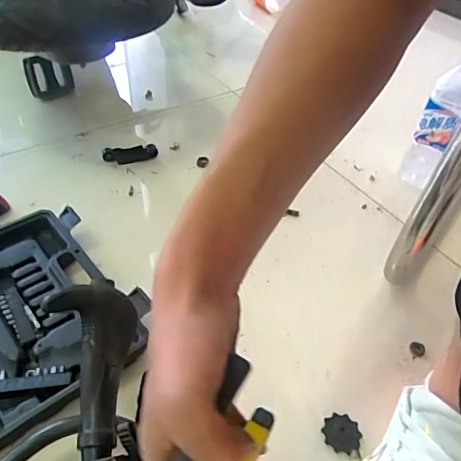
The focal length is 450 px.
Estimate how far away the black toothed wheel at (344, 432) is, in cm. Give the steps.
Edges: (347, 414), (347, 455)
Actual size ≈ 3.8 cm
Size in the image = 455 − 414 = 41 px
Distance = focal length × actual size ÷ size in the image = 450 × 3.8 ÷ 41 = 41.7 cm
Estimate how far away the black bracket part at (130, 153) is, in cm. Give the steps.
Edges: (102, 157), (158, 152)
Actual size ≈ 8.8 cm
Size in the image = √((158 − 102)² + (157 − 152)²) = 56 px
Distance = focal length × actual size ÷ size in the image = 450 × 8.8 ÷ 56 = 70.7 cm
